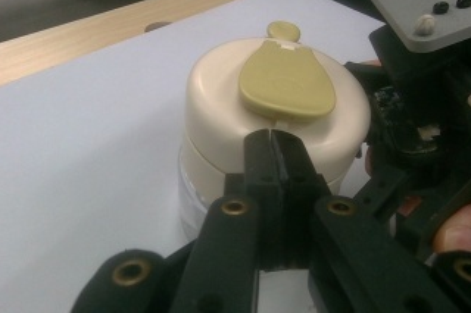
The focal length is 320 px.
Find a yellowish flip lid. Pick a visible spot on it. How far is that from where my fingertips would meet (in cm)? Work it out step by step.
Where the fingertips would meet: at (265, 158), depth ≈ 11.4 cm
Yellowish flip lid: at (287, 85), depth ≈ 9.5 cm
Forward = object depth − fingertip depth = 9.5 − 11.4 = -1.9 cm
Right of the fingertips ≈ 0.5 cm
Down from the fingertips ≈ -2.3 cm
Total distance = √(forward² + right² + down²) = √((-1.9)² + 0.5² + (-2.3)²) = 3.0 cm
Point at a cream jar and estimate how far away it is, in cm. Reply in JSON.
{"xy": [221, 130], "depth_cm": 9.5}
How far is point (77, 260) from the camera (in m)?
0.184
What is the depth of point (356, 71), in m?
0.182
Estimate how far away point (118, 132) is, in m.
0.254
